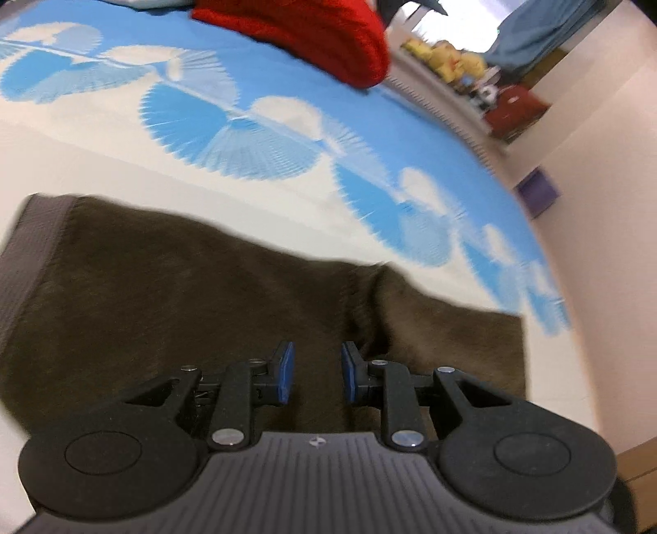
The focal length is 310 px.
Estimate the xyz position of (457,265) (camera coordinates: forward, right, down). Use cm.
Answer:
(50.6, 23.0, -1.9)

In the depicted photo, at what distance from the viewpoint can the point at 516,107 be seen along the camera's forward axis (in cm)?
115.6

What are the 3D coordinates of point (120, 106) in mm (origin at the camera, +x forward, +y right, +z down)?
(275, -257, -211)

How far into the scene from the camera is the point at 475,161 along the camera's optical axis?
1.090 m

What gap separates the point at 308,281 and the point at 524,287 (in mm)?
640

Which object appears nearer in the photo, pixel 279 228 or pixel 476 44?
pixel 279 228

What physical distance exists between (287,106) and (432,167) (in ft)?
1.368

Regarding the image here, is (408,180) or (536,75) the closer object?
(408,180)

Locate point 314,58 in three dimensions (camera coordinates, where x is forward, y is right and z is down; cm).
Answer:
(68.5, -3.1, -59.0)

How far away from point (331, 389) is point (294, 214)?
19.6 centimetres

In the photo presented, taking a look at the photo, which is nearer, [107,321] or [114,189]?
[107,321]

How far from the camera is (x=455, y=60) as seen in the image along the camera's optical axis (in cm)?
116.5

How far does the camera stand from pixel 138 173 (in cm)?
24.8

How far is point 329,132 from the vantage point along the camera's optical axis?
0.507m

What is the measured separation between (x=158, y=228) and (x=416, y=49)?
1.630 metres

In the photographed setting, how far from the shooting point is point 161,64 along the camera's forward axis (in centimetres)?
36.3

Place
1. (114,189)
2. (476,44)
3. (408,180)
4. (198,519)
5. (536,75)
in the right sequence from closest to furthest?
(198,519)
(114,189)
(408,180)
(536,75)
(476,44)

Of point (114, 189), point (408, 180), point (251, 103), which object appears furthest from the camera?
point (408, 180)

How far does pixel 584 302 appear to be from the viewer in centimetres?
101.8

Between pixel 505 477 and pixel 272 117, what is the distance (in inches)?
19.82

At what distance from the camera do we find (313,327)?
25.9 centimetres

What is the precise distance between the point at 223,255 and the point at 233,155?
16.2 cm

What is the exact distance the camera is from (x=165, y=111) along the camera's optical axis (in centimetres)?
31.4
